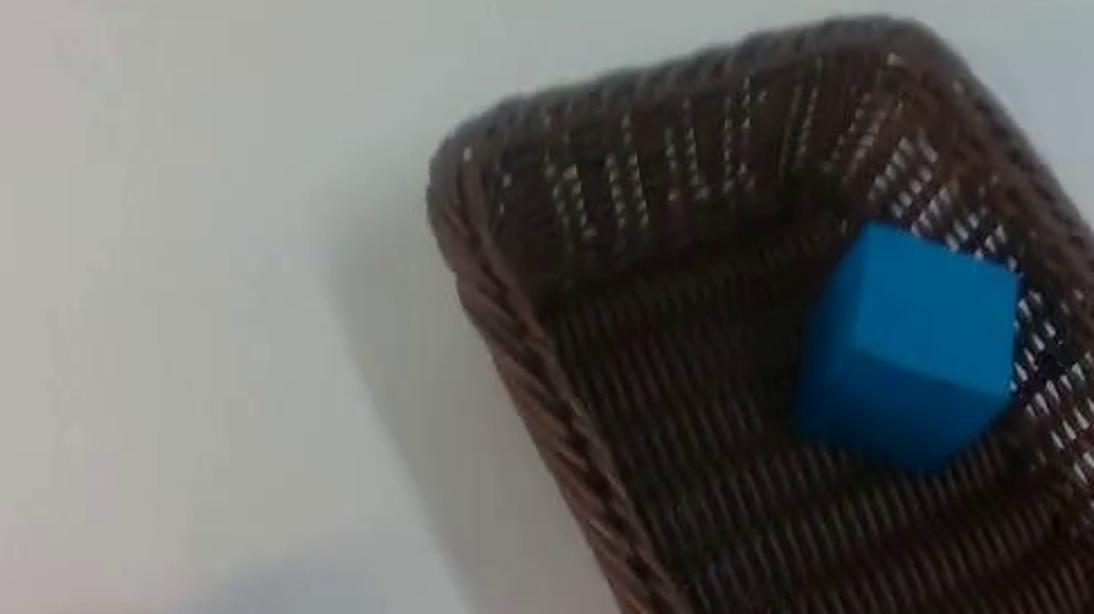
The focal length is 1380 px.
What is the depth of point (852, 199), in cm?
48.6
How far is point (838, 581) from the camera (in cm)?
41.8
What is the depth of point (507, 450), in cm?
43.3
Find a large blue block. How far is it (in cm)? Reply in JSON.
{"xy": [912, 327], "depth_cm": 40.1}
